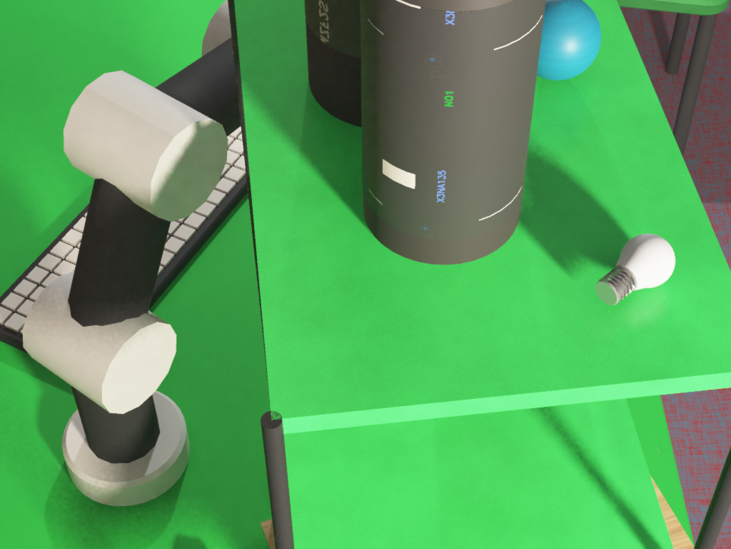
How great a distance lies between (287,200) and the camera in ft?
1.827

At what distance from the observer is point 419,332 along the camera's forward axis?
0.507m

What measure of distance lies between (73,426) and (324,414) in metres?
0.667

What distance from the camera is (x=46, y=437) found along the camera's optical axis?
1.135m

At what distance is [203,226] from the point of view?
128.7 cm

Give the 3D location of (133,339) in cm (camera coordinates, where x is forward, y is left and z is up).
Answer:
(95.7, 17.3, -4.8)

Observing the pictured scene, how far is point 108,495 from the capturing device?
107.1 cm

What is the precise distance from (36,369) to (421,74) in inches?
31.97

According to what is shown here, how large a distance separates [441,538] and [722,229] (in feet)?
6.091

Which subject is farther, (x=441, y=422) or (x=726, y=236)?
(x=726, y=236)

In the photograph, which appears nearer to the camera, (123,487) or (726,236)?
(123,487)

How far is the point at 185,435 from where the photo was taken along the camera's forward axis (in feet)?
3.602

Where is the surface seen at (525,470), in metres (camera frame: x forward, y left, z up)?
(0.675, -0.084, -0.103)

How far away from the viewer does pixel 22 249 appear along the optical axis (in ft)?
4.224

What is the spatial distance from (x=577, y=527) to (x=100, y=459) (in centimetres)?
54.0

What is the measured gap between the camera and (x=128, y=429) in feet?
3.426

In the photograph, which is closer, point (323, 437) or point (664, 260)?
point (664, 260)
